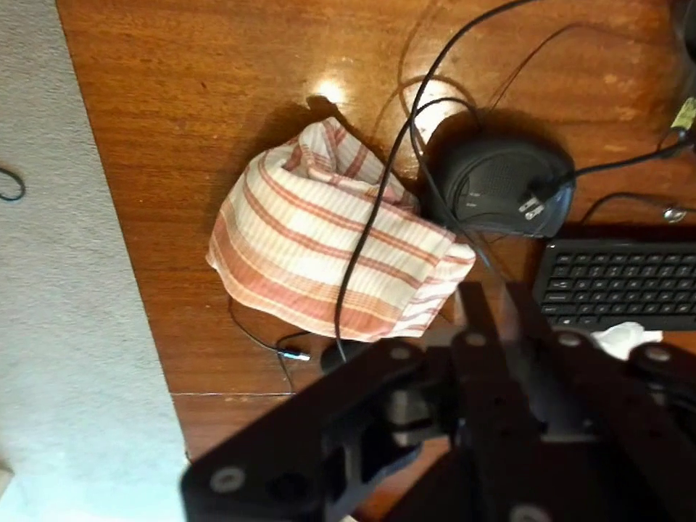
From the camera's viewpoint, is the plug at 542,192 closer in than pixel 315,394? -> no
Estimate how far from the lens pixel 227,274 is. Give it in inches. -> 19.4in
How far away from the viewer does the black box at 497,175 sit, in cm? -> 45.2cm
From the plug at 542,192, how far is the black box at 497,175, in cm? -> 4.1cm
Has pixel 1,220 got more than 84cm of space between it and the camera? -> yes
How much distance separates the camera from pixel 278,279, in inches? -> 18.7in
